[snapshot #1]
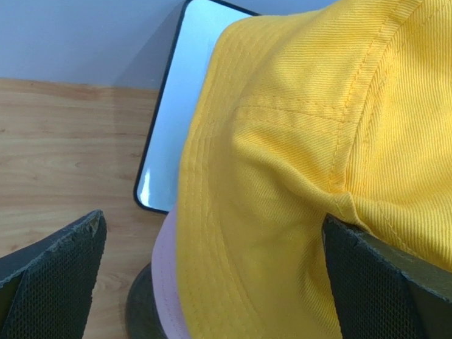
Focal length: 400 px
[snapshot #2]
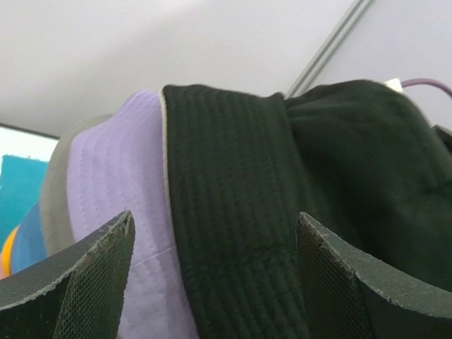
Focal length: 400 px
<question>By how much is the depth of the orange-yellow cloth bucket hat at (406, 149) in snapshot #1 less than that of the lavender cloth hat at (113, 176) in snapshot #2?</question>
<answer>7.3 cm</answer>
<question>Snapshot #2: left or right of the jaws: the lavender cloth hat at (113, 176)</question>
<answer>Left</answer>
